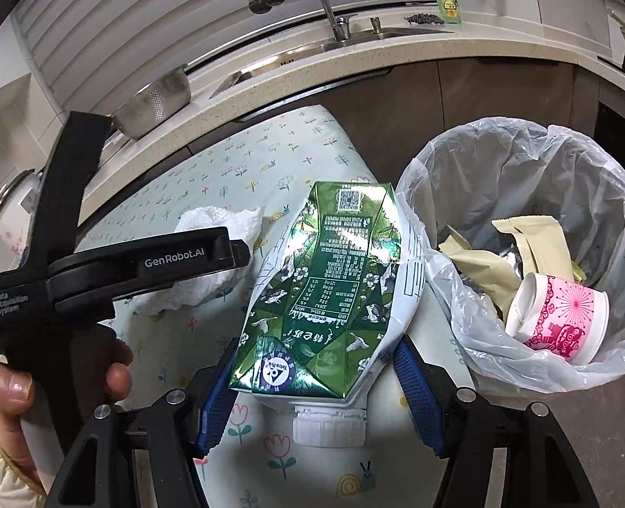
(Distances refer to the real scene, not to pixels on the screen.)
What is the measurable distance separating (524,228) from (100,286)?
0.331 m

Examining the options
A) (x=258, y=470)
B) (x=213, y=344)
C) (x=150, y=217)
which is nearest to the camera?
(x=258, y=470)

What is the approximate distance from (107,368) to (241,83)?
53.0cm

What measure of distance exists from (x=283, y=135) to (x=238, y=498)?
1.244 feet

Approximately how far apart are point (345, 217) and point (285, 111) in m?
0.385

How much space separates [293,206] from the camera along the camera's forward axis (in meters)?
0.224

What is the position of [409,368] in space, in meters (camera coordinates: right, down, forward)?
(0.037, 0.043, 0.092)

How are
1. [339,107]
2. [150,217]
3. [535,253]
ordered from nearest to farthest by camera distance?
[535,253]
[150,217]
[339,107]

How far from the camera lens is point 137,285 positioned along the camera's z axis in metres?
0.091

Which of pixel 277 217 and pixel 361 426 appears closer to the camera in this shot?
pixel 361 426

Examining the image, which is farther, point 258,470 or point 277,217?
point 277,217

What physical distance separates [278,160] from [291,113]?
17.0cm

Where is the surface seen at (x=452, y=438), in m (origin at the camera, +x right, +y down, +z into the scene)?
(0.039, 0.051, 0.056)

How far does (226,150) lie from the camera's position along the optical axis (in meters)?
0.392

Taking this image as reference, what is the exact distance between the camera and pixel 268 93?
40.0 cm

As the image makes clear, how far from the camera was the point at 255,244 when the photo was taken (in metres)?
0.210

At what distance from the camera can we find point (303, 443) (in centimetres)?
9.8

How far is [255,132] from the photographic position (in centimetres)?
40.0

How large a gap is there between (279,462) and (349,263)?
0.338ft

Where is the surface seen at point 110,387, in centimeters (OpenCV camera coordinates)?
(-10.2, 6.4, 9.6)

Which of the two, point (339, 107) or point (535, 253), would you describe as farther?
point (339, 107)

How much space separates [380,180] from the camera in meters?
0.583

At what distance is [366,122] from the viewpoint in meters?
0.480
